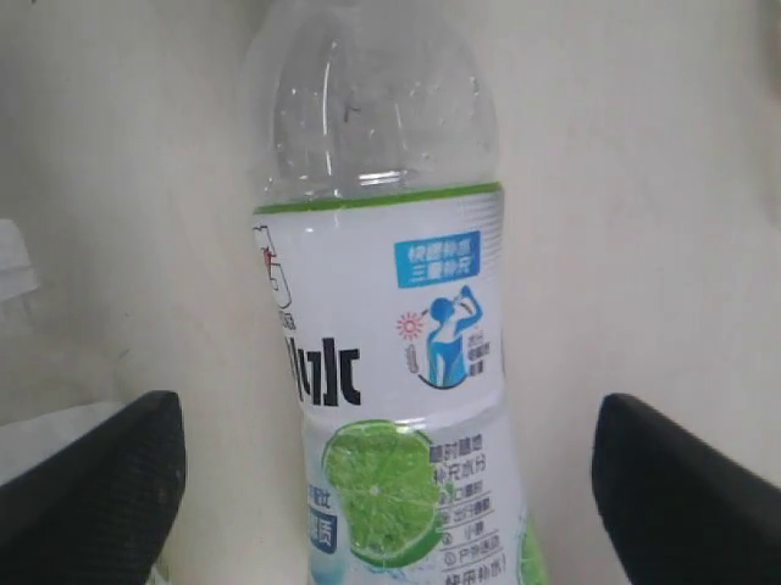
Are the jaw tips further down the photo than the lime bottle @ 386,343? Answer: Yes.
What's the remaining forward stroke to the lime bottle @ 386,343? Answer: Approx. 22 millimetres.
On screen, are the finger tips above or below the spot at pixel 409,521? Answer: Above.
